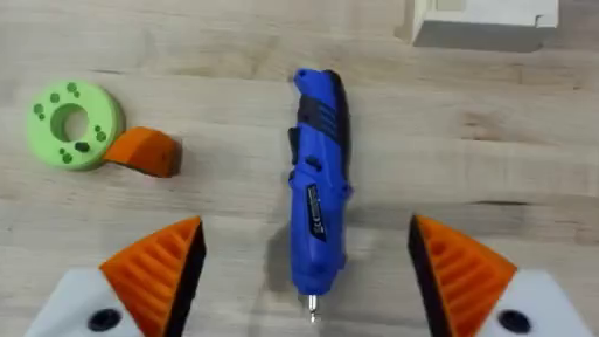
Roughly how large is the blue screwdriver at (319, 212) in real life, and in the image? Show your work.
Physical size ≈ 20.0 cm
Opposite edges: (317, 70), (321, 295)
Size in the image = √((321 − 317)² + (295 − 70)²) = 225 px
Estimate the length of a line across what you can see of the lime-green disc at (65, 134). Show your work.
Physical size ≈ 8.8 cm
Opposite edges: (45, 163), (99, 87)
Size in the image = √((99 − 45)² + (163 − 87)²) = 93 px
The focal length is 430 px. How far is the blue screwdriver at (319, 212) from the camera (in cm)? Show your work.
Distance from the camera = focal length × physical size ÷ size in the image = 430 × 20.0 ÷ 225 = 38.2 cm
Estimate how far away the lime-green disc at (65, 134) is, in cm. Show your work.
Distance from the camera = focal length × physical size ÷ size in the image = 430 × 8.8 ÷ 93 = 40.7 cm
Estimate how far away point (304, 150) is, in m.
0.380
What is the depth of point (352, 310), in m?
0.402
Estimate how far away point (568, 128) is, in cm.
40.5
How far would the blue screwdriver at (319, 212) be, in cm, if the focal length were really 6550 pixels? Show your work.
Distance from the camera = focal length × physical size ÷ size in the image = 6550 × 20.0 ÷ 225 = 582.2 cm
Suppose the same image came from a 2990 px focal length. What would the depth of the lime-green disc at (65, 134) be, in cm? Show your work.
Distance from the camera = focal length × physical size ÷ size in the image = 2990 × 8.8 ÷ 93 = 282.9 cm
